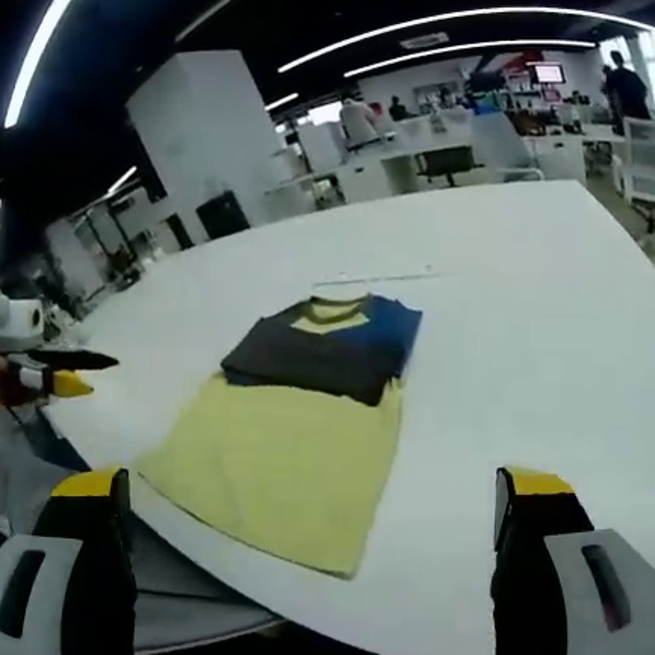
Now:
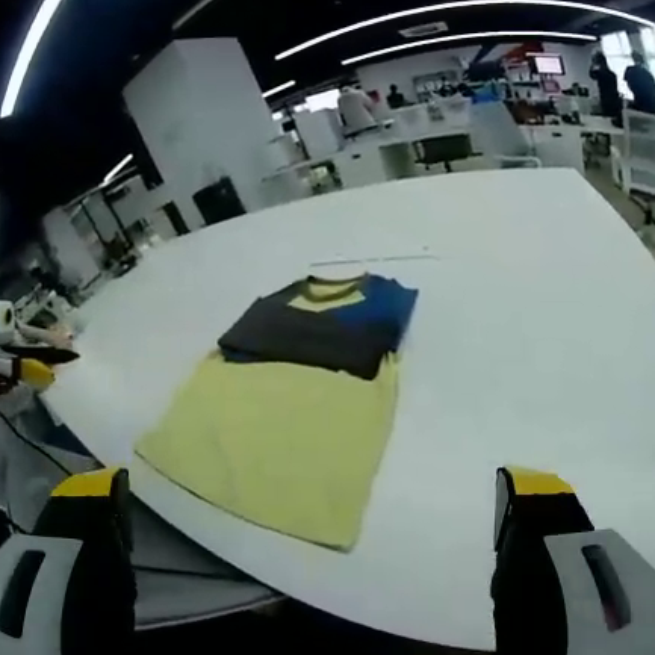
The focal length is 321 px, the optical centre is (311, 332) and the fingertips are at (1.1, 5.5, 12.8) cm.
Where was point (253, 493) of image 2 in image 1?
[256, 518]
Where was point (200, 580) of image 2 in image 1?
[201, 603]
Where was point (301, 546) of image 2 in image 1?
[303, 573]
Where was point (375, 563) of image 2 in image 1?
[379, 589]
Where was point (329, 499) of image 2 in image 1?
[332, 525]
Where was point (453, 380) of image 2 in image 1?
[457, 404]
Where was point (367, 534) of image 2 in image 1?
[369, 560]
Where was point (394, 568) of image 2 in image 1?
[396, 593]
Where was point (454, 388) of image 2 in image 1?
[458, 412]
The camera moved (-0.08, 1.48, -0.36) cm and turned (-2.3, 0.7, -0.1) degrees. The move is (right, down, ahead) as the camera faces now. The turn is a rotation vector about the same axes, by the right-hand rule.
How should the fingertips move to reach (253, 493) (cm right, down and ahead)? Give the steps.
In image 1: (256, 518)
Lens distortion: too large to triangulate
Estimated depth ≈ 31.5 cm
Right of the camera ≈ -6.4 cm
Down from the camera ≈ 17.7 cm
From the fingertips = (right, down, depth) - fingertips = (-6.4, 17.7, 31.5) - (1.1, 5.5, 12.8) = (-7.5, 12.2, 18.7) cm
Would the fingertips close on that exact spot? no
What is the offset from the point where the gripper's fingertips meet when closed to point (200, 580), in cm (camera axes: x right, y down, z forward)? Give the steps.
In image 1: (201, 603)
Lens distortion: too large to triangulate
Estimated depth ≈ 22.7 cm
Right of the camera ≈ -10.7 cm
Down from the camera ≈ 24.0 cm
From the fingertips = (right, down, depth) - fingertips = (-10.7, 24.0, 22.7) - (1.1, 5.5, 12.8) = (-11.8, 18.5, 9.9) cm
Would the fingertips close on that exact spot? no
